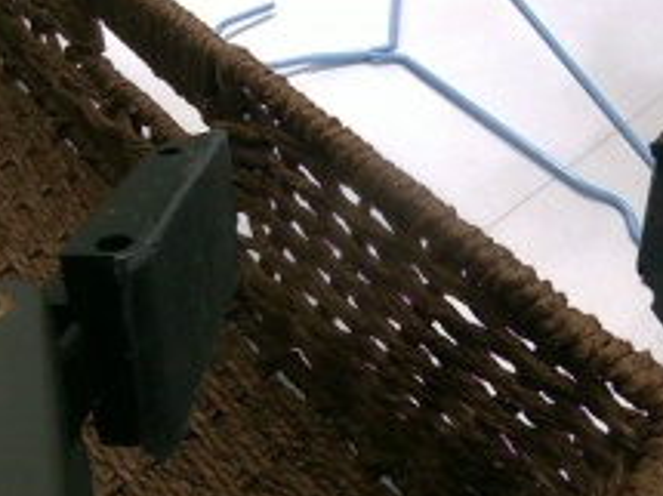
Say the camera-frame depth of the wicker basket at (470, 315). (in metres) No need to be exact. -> 0.16
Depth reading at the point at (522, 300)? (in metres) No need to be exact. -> 0.13
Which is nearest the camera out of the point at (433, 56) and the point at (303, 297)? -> point at (303, 297)
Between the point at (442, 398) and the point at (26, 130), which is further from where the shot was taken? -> point at (26, 130)
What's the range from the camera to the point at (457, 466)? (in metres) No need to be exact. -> 0.18
